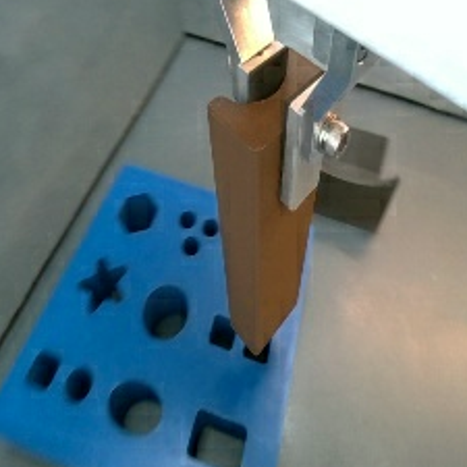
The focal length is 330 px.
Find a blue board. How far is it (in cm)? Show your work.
Location: (138, 324)
Endpoints: (55, 293), (285, 395)
Size in pixels = √((285 − 55)² + (395 − 293)²) = 252 px
Actual size ≈ 22.4 cm
Distance = focal length × actual size ÷ size in pixels = 330 × 22.4 ÷ 252 = 29.3 cm
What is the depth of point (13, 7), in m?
0.310
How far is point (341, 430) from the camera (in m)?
0.312
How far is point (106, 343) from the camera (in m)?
0.286
